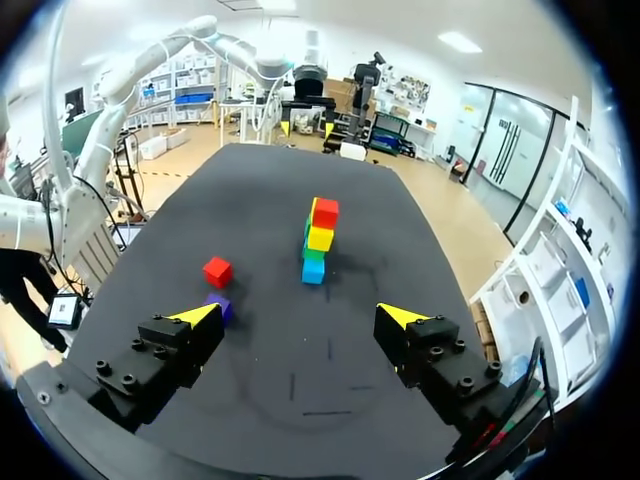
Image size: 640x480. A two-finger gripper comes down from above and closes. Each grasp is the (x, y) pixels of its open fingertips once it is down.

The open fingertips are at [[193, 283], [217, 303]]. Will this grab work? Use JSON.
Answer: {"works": false, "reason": "misses"}

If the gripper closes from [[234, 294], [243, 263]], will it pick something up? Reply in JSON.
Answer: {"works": false, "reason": "slips"}

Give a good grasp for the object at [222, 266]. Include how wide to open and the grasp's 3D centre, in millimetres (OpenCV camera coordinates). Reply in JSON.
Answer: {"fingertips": [[206, 261], [231, 294]], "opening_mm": 75, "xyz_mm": [-132, 67, 293]}

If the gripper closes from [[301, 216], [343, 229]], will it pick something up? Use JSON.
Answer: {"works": true}

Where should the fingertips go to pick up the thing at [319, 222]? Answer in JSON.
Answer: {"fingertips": [[303, 222], [340, 228]]}

